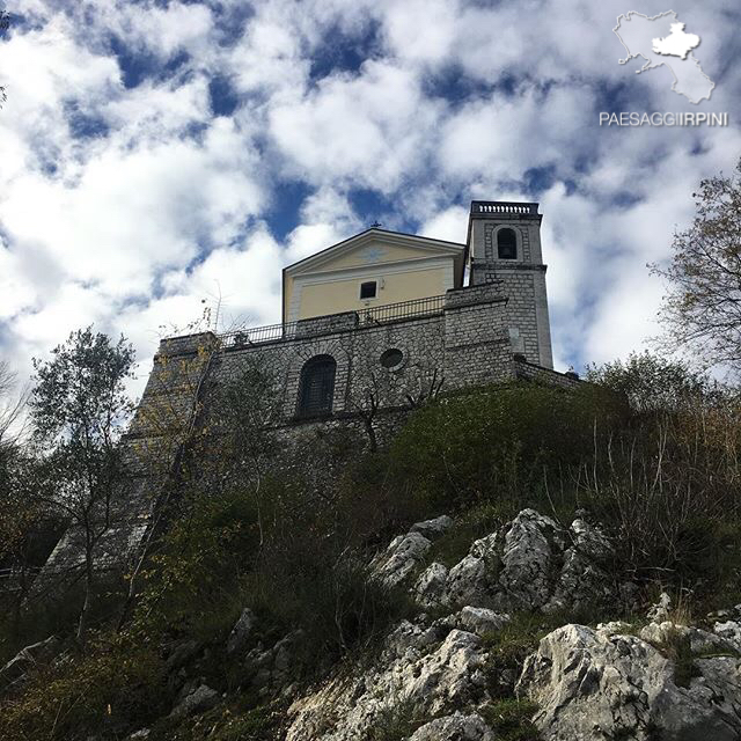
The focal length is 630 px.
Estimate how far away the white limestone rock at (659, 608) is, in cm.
622.3
